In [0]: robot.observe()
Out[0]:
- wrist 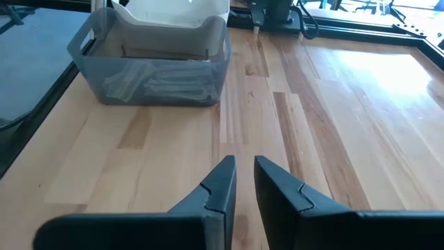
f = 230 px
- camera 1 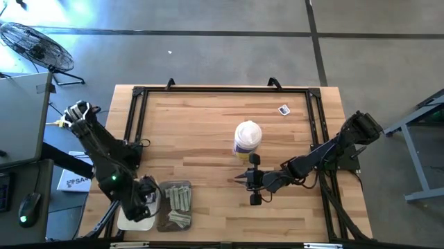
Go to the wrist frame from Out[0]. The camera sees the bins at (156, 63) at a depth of 27.4 cm.
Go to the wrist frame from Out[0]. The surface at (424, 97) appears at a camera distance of 41.3 cm.
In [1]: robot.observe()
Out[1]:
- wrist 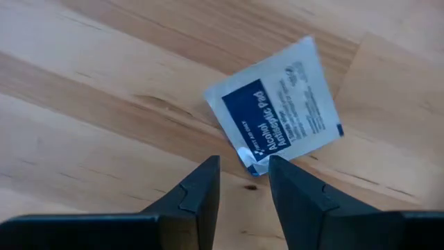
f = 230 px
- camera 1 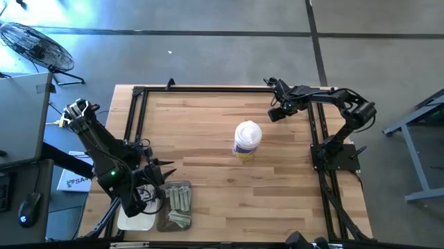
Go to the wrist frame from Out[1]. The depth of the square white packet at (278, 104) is 10.7 cm.
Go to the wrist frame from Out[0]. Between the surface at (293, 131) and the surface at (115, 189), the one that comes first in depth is the surface at (115, 189).
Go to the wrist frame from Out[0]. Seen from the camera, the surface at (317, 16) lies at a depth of 55.8 cm.
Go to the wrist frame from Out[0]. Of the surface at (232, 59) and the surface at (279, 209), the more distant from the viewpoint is the surface at (232, 59).
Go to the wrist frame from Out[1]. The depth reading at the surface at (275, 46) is 10.8 cm.
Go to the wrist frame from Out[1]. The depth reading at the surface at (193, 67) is 10.5 cm.
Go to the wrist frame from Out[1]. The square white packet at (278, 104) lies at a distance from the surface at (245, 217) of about 6.3 cm.
